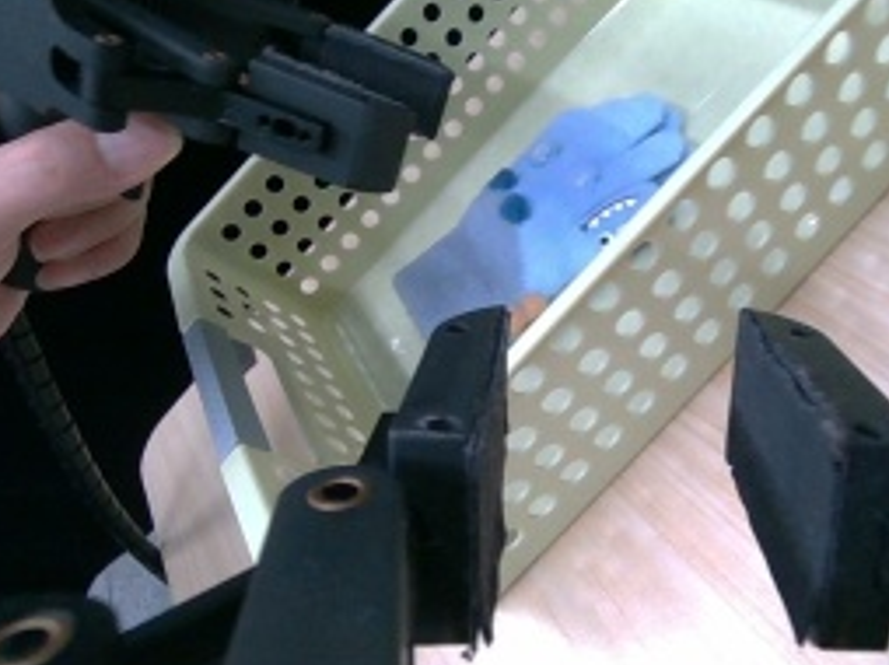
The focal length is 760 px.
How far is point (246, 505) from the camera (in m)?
0.220
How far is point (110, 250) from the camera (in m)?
0.234
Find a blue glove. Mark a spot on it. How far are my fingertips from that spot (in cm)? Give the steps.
Where the fingertips would meet: at (605, 355), depth ≈ 11.2 cm
Blue glove: at (554, 208), depth ≈ 30.0 cm
Ahead = object depth − fingertip depth = 30.0 − 11.2 = 18.8 cm
Right of the fingertips ≈ -0.5 cm
Down from the fingertips ≈ -4.7 cm
Distance = √(ahead² + right² + down²) = √(18.8² + (-0.5)² + (-4.7)²) = 19.4 cm
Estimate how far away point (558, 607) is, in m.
0.243
